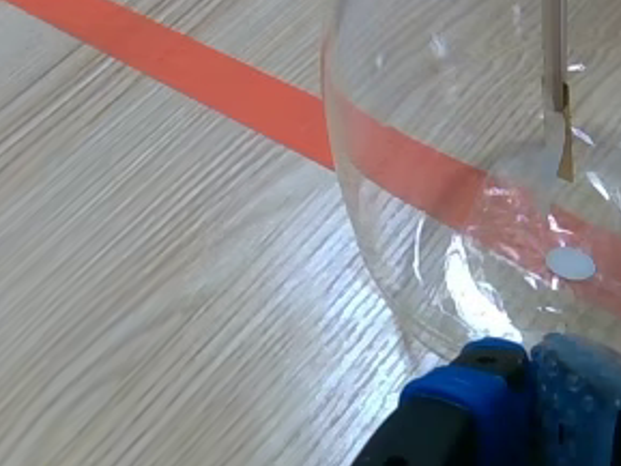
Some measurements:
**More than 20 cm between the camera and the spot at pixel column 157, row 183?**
Yes

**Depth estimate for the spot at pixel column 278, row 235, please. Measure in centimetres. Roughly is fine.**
About 23 cm

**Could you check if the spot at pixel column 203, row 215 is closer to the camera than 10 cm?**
No

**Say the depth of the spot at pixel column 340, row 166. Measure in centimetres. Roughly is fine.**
About 21 cm

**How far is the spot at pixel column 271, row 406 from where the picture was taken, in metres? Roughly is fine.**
About 0.20 m

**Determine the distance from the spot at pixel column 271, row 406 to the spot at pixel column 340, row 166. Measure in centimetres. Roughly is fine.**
About 6 cm

